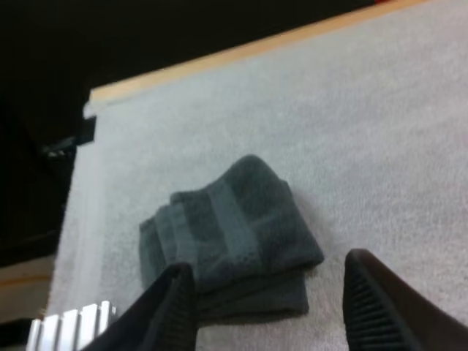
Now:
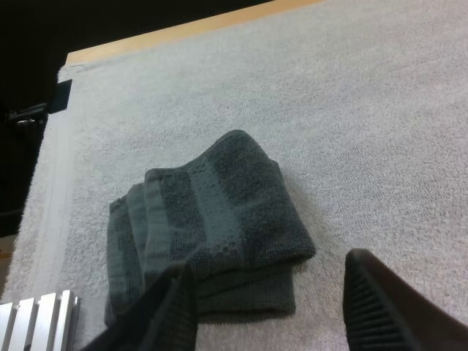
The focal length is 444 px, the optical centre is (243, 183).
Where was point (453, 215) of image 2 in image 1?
[445, 222]
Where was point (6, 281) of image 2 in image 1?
[49, 296]
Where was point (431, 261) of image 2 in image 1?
[427, 262]
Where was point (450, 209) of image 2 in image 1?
[443, 217]
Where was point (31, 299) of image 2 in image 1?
[74, 310]
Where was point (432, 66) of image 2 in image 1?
[422, 90]
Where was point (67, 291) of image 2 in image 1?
[106, 302]
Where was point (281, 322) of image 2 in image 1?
[296, 321]
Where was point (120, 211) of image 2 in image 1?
[149, 230]
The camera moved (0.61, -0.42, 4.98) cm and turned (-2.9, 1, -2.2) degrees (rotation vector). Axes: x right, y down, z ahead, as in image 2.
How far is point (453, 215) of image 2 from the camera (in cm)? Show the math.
In image 1: (445, 222)
Lens distortion: small
Corrected for the turn = (445, 222) rotated by (2.9, -1, 2.2) degrees = (434, 207)
Parallax in x = 434 - 453 = -19 px
Pixels from centre = 434 - 243 = 191 px
Depth = (focal length * move right - pixels from centre * move ahead) / parallax = (444 * 0.61 - 191 * 4.98) / (-19) = (270.84 - 951.18) / (-19) = -680.34 / (-19) = 35.8 cm
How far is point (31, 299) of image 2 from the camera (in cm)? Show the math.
In image 1: (74, 310)
Lens distortion: small
Corrected for the turn = (74, 310) rotated by (2.9, -1, 2.2) degrees = (63, 280)
Parallax in x = 63 - 31 = 32 px
Pixels from centre = 63 - 243 = -180 px
Depth = (focal length * move right - pixels from centre * move ahead) / parallax = (444 * 0.61 - (-180) * 4.98) / 32 = (270.84 - (-896.4)) / 32 = 1167.24 / 32 = 36.5 cm
